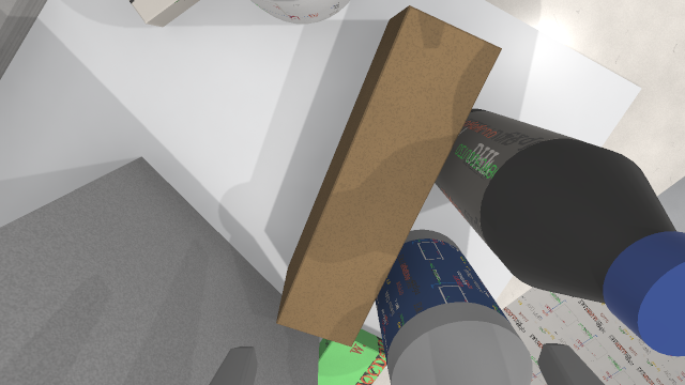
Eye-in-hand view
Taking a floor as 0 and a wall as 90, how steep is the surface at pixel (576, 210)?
64 degrees

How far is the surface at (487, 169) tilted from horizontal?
90 degrees

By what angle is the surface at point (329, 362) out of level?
0 degrees

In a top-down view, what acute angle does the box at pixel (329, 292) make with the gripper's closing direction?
66 degrees

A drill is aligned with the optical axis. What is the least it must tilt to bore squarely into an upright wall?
71 degrees

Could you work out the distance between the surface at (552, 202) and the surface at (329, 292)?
0.13 meters

